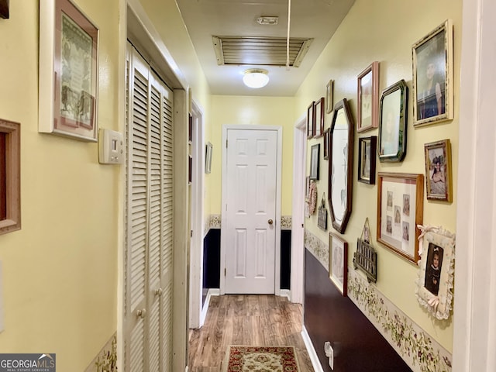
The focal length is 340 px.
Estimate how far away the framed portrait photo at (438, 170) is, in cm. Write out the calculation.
Endpoints: (437, 140), (439, 201)
Physical size ~ 17.8 cm
Apparent size = sqrt((439 - 437)**2 + (201 - 140)**2) = 61 px
Depth = focal length * physical size / apparent size = 340 * 17.8 / 61 = 99.2 cm
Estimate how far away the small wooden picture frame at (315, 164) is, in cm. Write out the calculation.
Endpoints: (315, 144), (314, 180)
Physical size ~ 29.4 cm
Apparent size = sqrt((315 - 314)**2 + (180 - 144)**2) = 36 px
Depth = focal length * physical size / apparent size = 340 * 29.4 / 36 = 277.7 cm
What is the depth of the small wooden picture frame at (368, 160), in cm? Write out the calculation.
Endpoints: (367, 136), (366, 183)
Physical size ~ 22.0 cm
Apparent size = sqrt((367 - 366)**2 + (183 - 136)**2) = 47 px
Depth = focal length * physical size / apparent size = 340 * 22.0 / 47 = 159.1 cm
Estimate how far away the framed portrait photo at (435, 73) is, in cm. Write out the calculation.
Endpoints: (433, 29), (432, 123)
Physical size ~ 28.4 cm
Apparent size = sqrt((433 - 432)**2 + (123 - 29)**2) = 94 px
Depth = focal length * physical size / apparent size = 340 * 28.4 / 94 = 102.7 cm
